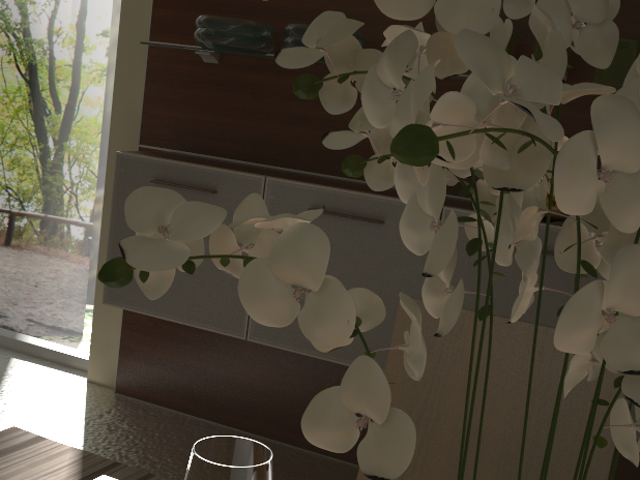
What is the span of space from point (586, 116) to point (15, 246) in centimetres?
260

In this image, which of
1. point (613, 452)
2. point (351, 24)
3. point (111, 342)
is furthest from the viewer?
point (111, 342)

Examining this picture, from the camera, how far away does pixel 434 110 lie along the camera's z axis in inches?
12.2

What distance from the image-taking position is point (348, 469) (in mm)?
3346

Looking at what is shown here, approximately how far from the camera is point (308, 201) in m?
3.00

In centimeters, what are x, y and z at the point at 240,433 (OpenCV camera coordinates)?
(-31, 76, 355)

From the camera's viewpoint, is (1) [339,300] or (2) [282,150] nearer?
(1) [339,300]

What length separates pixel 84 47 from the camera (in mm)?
3934

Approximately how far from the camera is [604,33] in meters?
0.38

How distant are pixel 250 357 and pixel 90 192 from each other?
1077mm

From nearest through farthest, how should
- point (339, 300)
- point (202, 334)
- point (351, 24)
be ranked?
point (339, 300) → point (351, 24) → point (202, 334)

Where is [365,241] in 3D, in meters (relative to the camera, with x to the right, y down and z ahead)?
(0.14, 0.01, 2.93)

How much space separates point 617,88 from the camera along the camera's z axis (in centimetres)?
272

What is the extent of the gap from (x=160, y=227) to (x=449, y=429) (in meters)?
1.09

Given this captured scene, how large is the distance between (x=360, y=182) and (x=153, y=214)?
2.95 m

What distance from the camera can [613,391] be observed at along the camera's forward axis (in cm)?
130

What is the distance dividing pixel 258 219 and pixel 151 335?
344cm

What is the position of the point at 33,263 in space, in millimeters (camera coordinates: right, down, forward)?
(-1300, 106, 4148)

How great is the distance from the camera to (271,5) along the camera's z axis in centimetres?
338

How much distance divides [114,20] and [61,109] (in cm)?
47

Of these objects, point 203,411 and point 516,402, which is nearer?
point 516,402

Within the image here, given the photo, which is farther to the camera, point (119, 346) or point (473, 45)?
point (119, 346)

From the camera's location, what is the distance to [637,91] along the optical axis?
326mm
